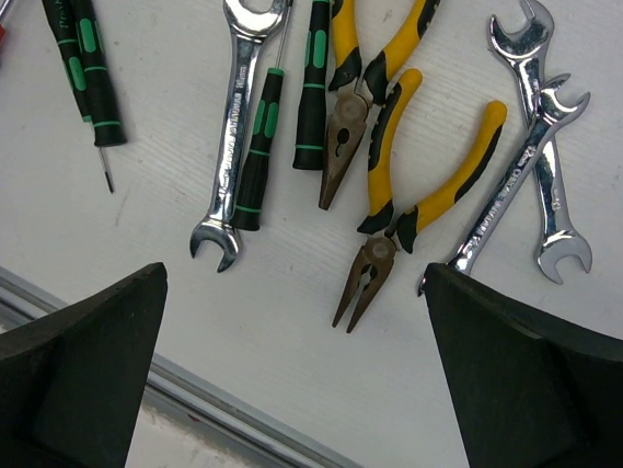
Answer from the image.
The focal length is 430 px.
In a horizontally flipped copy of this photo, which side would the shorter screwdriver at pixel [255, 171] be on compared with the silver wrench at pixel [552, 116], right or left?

Right

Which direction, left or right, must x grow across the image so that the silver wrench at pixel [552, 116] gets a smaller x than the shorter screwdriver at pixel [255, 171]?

Left

